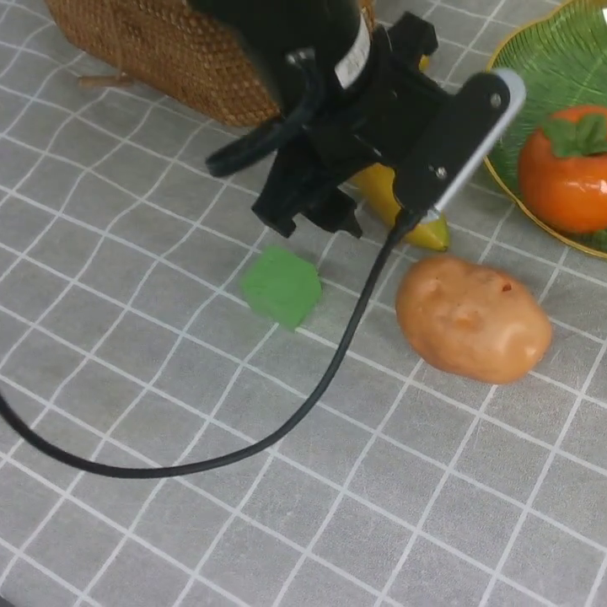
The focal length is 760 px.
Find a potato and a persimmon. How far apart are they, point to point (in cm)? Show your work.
Potato: pixel (473, 321), depth ≈ 42.6 cm
Persimmon: pixel (585, 154), depth ≈ 46.9 cm
Offset across the image ≈ 12.5 cm
Depth offset = 46.9 - 42.6 = 4.3 cm
Straight-line distance = sqrt(offset across the image^2 + depth offset^2) = sqrt(12.5^2 + 4.3^2) = 13.2 cm
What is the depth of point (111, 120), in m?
0.60
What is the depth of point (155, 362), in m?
0.49
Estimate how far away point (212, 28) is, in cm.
50.3
